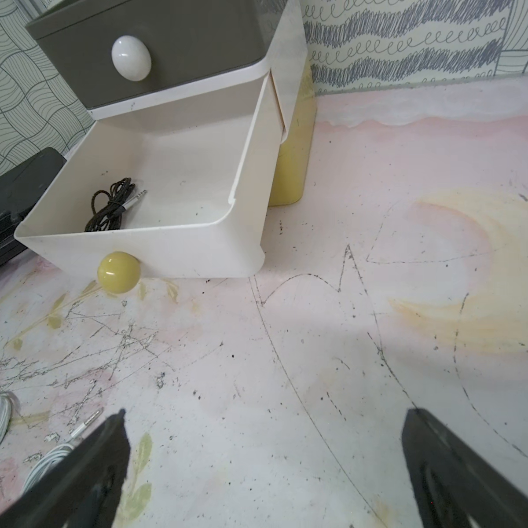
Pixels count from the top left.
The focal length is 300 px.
Q: Which way is the white knob at pixel (132, 57) from the fingertips, left or right, and how far?
A: 10.4 cm left
Q: Which way is the white drawer at pixel (196, 147) from the fingertips, left or right, and how far?
A: 7.6 cm left
Q: How much up or down, in tool terms, separates the jaws' aim from the white knob at pixel (132, 57)?
A: 11.5 cm up
